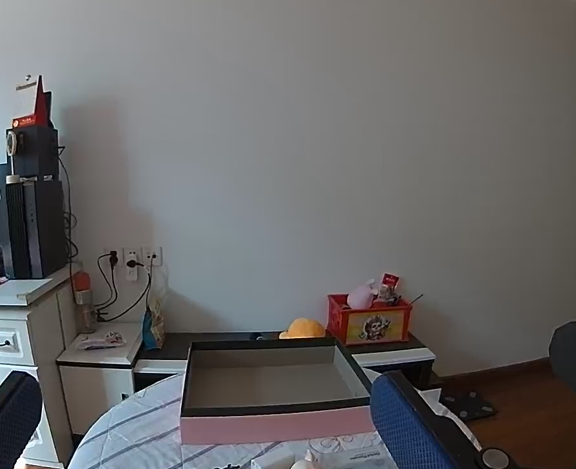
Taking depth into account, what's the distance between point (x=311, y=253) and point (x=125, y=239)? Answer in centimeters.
82.8 cm

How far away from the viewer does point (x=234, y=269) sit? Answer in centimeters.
172.4 cm

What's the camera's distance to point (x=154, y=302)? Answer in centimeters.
156.9 cm

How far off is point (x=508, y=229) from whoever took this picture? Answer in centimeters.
196.6 cm

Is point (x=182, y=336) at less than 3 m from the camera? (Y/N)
Y

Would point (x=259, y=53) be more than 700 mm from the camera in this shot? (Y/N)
Y

